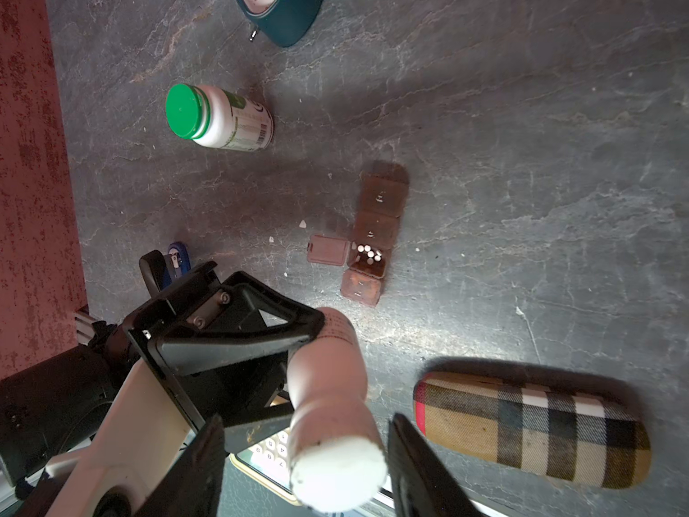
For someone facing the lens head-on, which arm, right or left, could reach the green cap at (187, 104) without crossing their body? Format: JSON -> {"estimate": "right"}
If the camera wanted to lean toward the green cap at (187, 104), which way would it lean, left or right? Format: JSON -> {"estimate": "left"}
